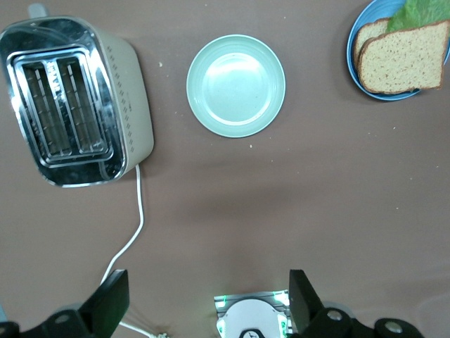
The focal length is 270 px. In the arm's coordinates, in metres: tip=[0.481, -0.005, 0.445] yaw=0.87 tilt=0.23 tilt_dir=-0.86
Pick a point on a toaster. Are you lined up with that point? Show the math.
Toaster: at (74, 77)
Going straight down, the gripper lands at: (229, 137)
Offset right in the picture ≈ -0.230 m
Offset up in the picture ≈ 0.125 m
Picture right, in the arm's axes = (cos(yaw), sin(yaw)) = (cos(0.87), sin(0.87)) = (0.645, 0.764)
Picture up, in the arm's axes = (-sin(yaw), cos(yaw)) = (-0.764, 0.645)
Move = offset right · picture right + offset up · picture up = -0.230 · (0.645, 0.764) + 0.125 · (-0.764, 0.645) = (-0.244, -0.095) m
New position = tip + move = (0.481, -0.005) + (-0.244, -0.095) = (0.237, -0.100) m
Length of the move = √((-0.244)² + (-0.095)²) = 0.262 m
Lined up (within 0.02 m)? 0.262 ≥ 0.02, so no
